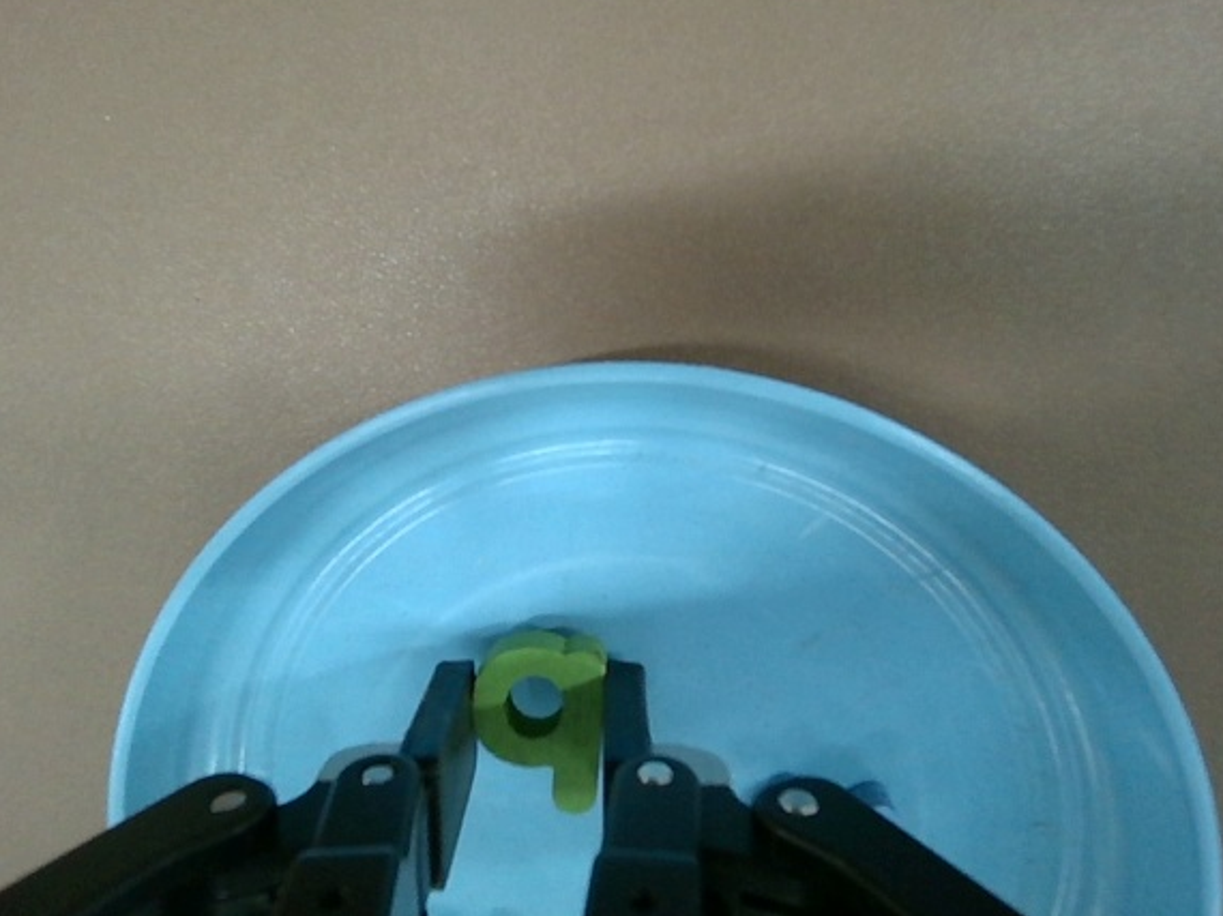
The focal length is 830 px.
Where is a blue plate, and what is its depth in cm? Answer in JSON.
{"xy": [846, 610], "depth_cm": 15.9}
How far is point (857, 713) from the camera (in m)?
0.163
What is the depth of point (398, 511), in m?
0.159
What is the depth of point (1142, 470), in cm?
15.3
